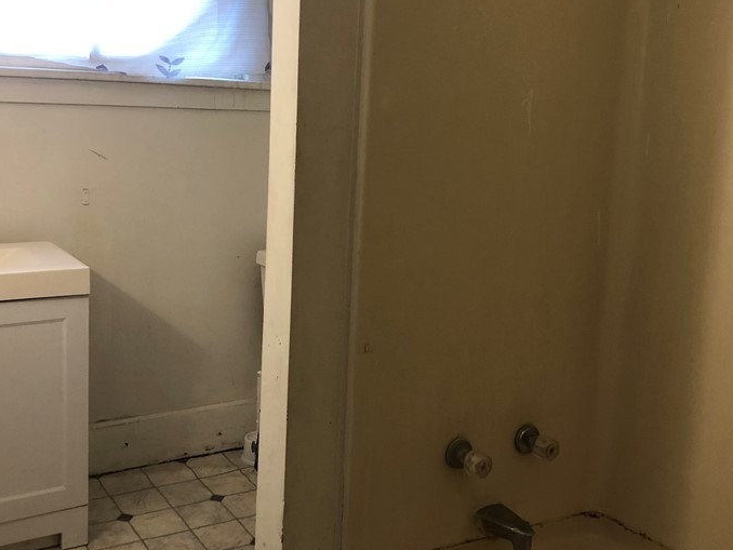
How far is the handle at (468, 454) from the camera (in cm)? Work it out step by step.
Edge pixels: (445, 449), (492, 463)
Actual span ≈ 11.3 cm
Span in pixels = √((492 − 445)² + (463 − 449)²) = 49 px
Focal length ≈ 900 px
Depth = focal length × actual span / span in pixels = 900 × 11.3 / 49 = 207.6 cm
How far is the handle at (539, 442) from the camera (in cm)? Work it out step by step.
Edge pixels: (513, 436), (559, 447)
Actual span ≈ 11.4 cm
Span in pixels = √((559 − 513)² + (447 − 436)²) = 47 px
Depth = focal length × actual span / span in pixels = 900 × 11.4 / 47 = 218.3 cm
